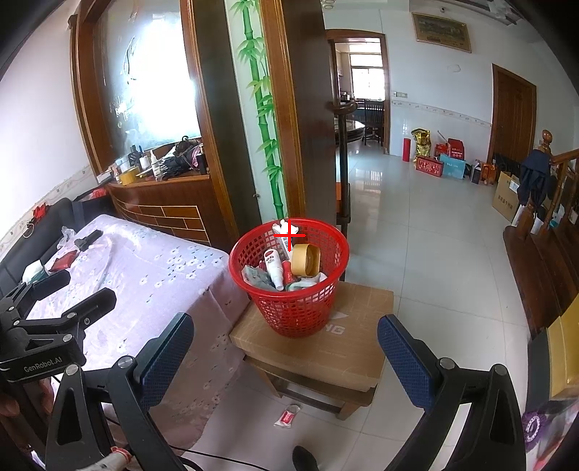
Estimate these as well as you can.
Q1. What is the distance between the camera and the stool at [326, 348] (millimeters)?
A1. 412

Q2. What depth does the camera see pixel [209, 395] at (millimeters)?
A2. 433

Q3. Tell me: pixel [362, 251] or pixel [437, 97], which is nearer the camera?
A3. pixel [362, 251]

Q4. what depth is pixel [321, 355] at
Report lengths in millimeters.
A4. 402

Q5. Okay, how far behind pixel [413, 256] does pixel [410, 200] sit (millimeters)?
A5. 616

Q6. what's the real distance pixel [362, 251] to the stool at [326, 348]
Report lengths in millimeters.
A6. 1223

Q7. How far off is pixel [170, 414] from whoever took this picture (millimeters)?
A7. 313

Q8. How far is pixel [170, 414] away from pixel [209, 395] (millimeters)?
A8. 132

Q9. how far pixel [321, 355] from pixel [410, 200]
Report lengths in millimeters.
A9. 2176

